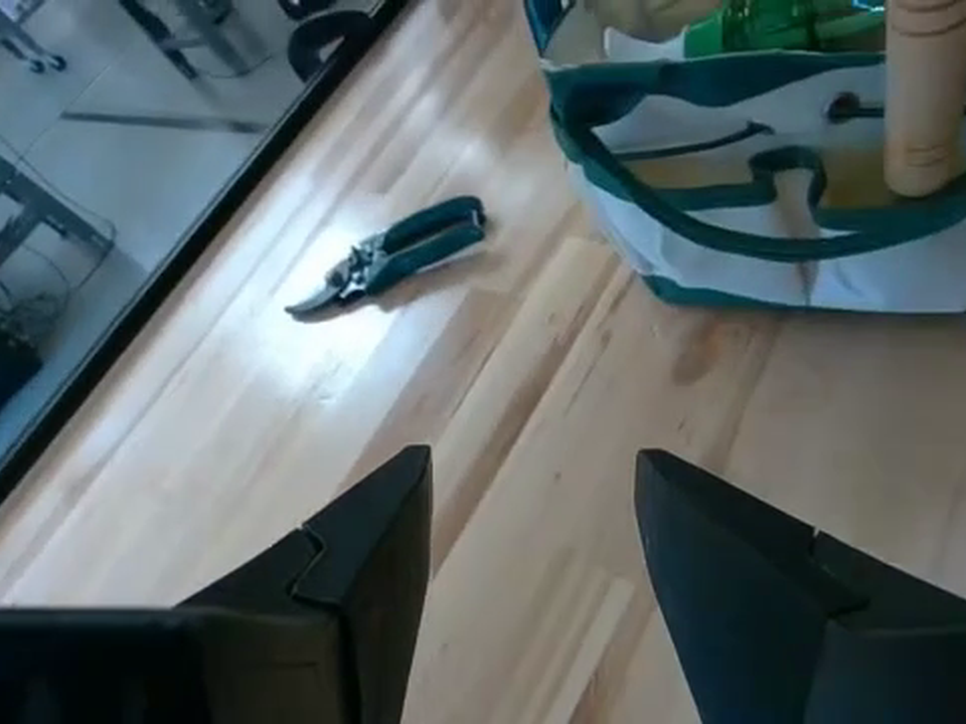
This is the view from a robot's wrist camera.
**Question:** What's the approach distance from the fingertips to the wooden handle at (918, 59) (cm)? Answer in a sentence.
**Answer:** Ignoring sideways offset, the wooden handle at (918, 59) is ahead of the fingertips along the tool axis by 6.9 cm.

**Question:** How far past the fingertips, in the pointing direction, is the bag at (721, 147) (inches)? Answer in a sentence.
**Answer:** Depth-wise, along the approach, the bag at (721, 147) lies in front of the fingers by 5.5 in.

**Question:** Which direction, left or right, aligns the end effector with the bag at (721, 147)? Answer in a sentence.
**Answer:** The side of the gripper that the bag at (721, 147) is on is the right.

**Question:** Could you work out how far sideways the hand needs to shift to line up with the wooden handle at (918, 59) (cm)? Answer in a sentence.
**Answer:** To be in line with the wooden handle at (918, 59), the fingertips should slide 9.4 cm to the right.

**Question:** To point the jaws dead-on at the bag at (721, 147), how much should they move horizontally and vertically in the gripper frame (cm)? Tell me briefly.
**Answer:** Go 7.6 cm to the right and 5.0 cm up.

